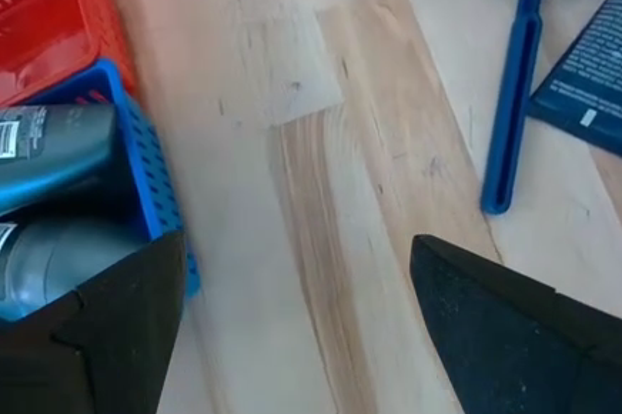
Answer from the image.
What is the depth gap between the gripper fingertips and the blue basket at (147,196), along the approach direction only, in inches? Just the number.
2.7
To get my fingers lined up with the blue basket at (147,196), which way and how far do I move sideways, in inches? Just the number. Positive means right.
-2.1
